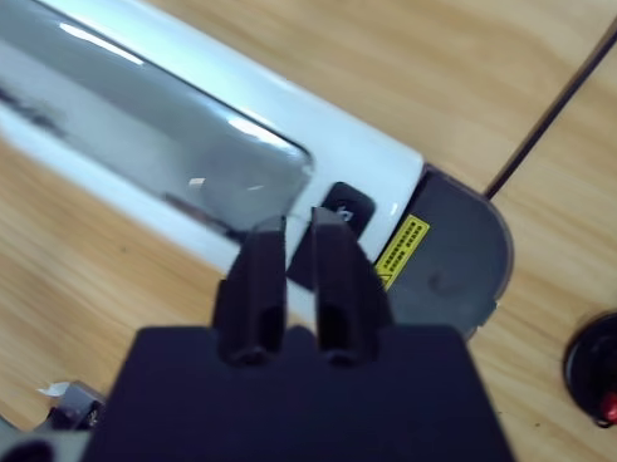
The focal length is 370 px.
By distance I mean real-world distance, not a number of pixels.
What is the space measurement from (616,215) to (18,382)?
2.185 feet

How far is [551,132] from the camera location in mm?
339

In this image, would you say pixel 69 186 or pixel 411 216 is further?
pixel 69 186

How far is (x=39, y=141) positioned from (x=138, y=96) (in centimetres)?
5.9

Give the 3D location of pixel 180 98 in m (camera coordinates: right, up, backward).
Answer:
(-0.053, 0.055, -0.153)

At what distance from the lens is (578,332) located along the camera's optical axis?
356mm

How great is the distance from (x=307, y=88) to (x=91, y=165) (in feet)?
0.791

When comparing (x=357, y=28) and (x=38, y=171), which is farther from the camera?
(x=38, y=171)

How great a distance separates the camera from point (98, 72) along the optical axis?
0.153 metres

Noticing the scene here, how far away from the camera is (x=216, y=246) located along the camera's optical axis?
16.4cm

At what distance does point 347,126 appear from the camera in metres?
0.165

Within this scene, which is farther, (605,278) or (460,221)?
(605,278)

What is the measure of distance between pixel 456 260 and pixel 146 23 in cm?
18.8

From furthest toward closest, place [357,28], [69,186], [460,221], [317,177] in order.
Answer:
1. [69,186]
2. [357,28]
3. [460,221]
4. [317,177]

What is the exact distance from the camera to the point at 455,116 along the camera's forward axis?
0.347 m

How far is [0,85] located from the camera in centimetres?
16.1

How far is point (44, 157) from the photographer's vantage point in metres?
0.178

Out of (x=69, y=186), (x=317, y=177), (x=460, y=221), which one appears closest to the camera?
(x=317, y=177)

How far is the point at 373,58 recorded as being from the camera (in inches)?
13.76

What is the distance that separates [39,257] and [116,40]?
0.360m

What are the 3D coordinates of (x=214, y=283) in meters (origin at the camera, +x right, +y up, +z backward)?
(-0.100, -0.056, -0.394)

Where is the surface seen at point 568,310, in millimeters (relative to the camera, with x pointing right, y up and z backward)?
(244, -75, -355)

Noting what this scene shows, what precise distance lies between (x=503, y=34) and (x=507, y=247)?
0.785 feet
